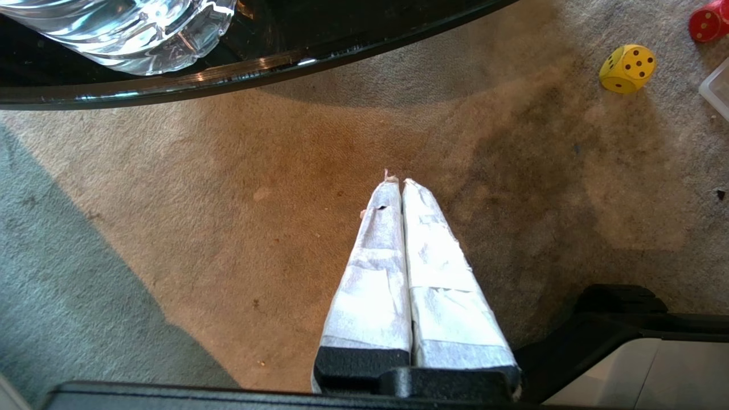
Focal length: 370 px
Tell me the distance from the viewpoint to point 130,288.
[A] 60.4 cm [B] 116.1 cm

A

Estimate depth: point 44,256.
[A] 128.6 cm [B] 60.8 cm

B

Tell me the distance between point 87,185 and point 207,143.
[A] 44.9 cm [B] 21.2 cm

B

